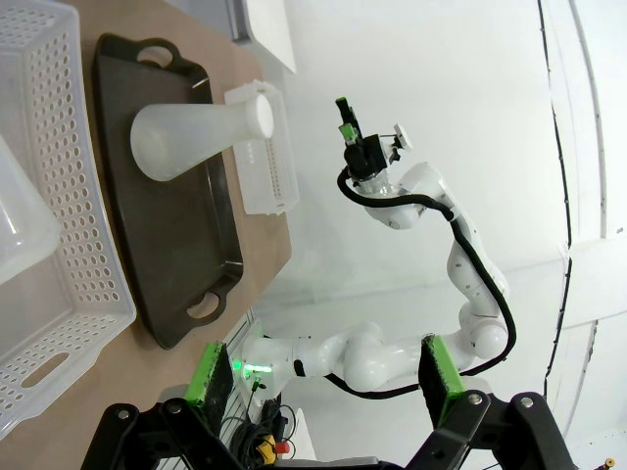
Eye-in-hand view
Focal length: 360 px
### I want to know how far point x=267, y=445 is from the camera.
About 3 ft.

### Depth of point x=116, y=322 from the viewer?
About 1 ft.

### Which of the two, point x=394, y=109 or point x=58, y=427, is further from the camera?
Point x=394, y=109.

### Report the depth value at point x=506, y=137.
About 5 ft.

